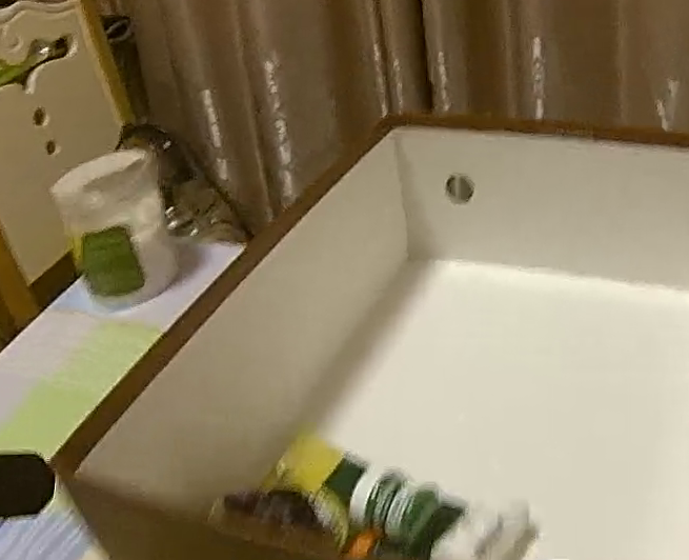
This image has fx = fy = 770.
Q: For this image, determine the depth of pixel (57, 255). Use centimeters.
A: Estimated at 115.4 cm.
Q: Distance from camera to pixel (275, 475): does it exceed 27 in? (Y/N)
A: N
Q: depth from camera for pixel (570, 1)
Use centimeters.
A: Around 123.7 cm.
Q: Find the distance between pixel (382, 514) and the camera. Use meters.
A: Looks like 0.347 m.
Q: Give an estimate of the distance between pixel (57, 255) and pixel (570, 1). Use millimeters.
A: Looks like 920 mm.
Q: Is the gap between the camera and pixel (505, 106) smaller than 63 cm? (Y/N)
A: N
